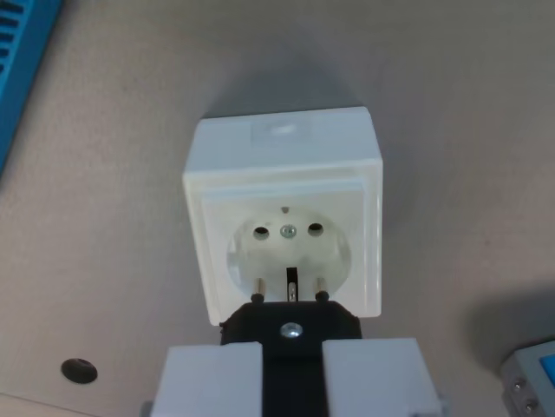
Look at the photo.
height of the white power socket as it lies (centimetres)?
5.0 cm

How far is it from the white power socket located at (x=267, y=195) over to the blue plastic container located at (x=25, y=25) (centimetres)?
8.5 cm

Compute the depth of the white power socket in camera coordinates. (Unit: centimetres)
15.8 cm

